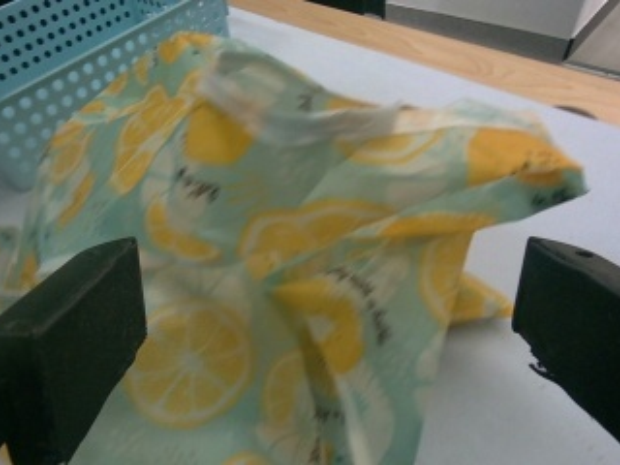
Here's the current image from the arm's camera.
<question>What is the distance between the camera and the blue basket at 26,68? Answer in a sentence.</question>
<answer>As far as I can tell, the blue basket at 26,68 is 48.0 cm from the camera.</answer>
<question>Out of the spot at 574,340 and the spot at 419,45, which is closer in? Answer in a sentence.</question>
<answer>Looking at the spot at 574,340 and the spot at 419,45, what sits nearer the lens is the spot at 574,340.</answer>
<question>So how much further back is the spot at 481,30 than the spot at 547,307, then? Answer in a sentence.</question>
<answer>The distance from the camera to the spot at 481,30 exceeds that to the spot at 547,307 by 153.4 cm.</answer>
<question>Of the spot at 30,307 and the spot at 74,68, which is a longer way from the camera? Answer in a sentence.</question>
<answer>Of the spot at 30,307 and the spot at 74,68, the one sitting further away is the spot at 74,68.</answer>
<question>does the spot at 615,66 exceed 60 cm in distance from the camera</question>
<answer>yep</answer>
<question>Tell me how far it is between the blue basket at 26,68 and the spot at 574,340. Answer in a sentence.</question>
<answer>The distance of the blue basket at 26,68 from the spot at 574,340 is about 59.7 cm.</answer>
